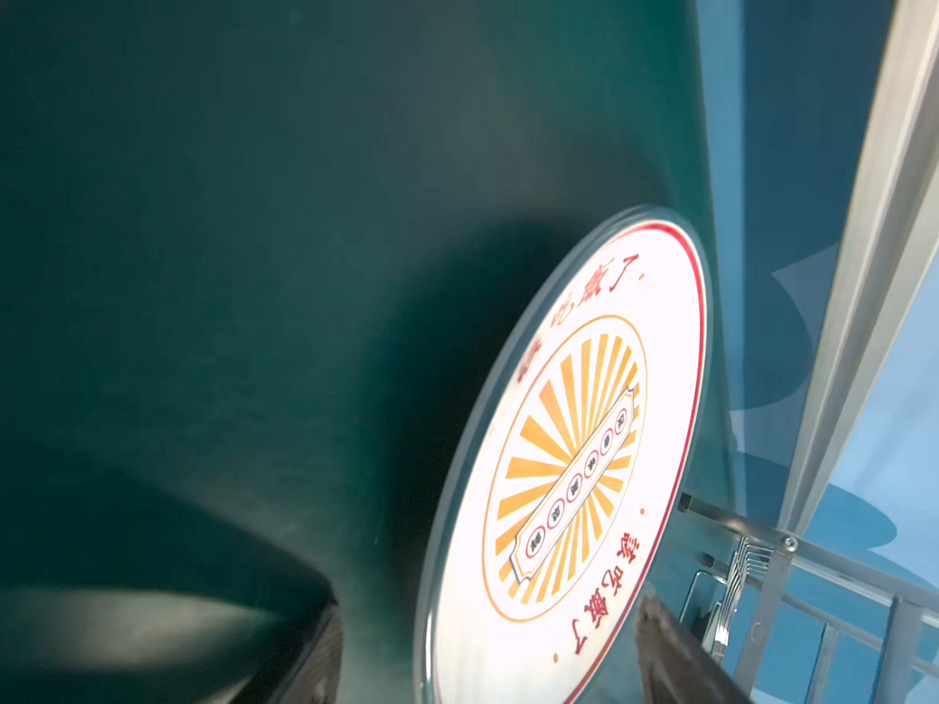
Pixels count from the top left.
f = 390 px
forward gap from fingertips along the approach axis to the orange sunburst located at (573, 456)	2.7 inches
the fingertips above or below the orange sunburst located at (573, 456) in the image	below
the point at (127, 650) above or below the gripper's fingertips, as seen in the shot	below
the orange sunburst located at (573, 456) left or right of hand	right
